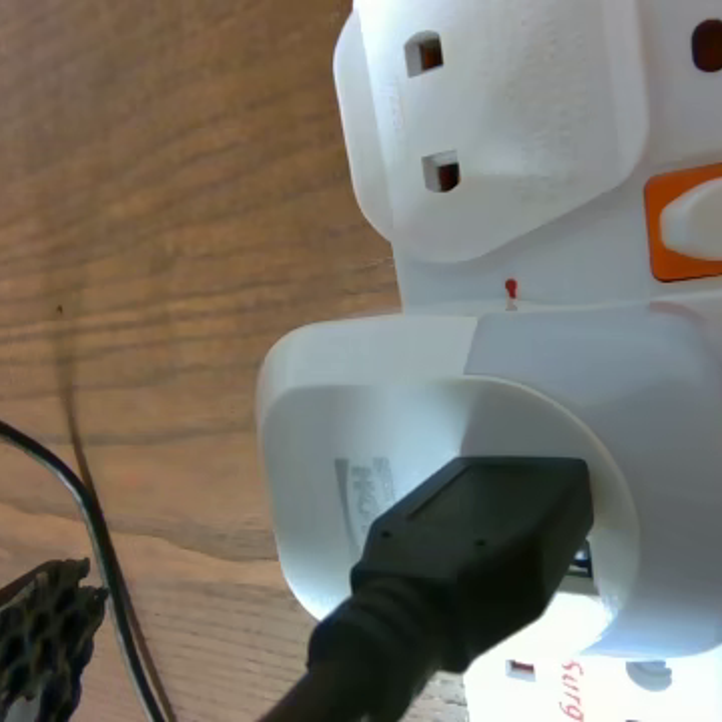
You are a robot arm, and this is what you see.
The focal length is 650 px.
<question>In the gripper's camera frame: up or down to point at the black plug at column 476, row 542?</question>
<answer>up</answer>
